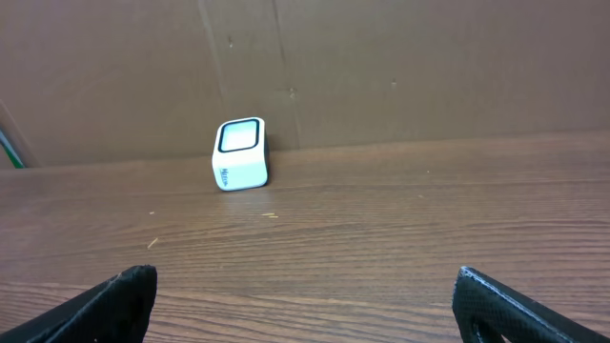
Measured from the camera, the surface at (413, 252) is 34.3 centimeters away.
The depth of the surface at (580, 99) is 50.9 centimeters.
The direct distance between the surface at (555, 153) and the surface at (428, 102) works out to 20.9 centimeters.
